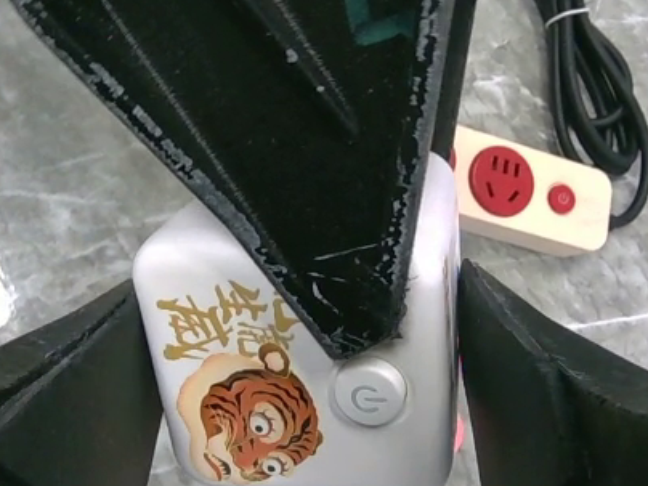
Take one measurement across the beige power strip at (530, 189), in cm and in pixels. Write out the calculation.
Real span ≈ 5.1 cm
Edges: (514, 245), (541, 152)
Span in pixels = √((541 − 514)² + (245 − 152)²) = 97 px
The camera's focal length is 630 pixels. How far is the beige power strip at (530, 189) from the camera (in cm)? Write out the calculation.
Distance = focal length × real span ÷ span in pixels = 630 × 5.1 ÷ 97 = 33.1 cm
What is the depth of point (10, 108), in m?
0.292
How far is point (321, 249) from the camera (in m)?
0.094
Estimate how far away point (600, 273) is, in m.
0.362
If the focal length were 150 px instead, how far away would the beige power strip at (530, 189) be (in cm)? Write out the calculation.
Distance = focal length × real span ÷ span in pixels = 150 × 5.1 ÷ 97 = 7.9 cm
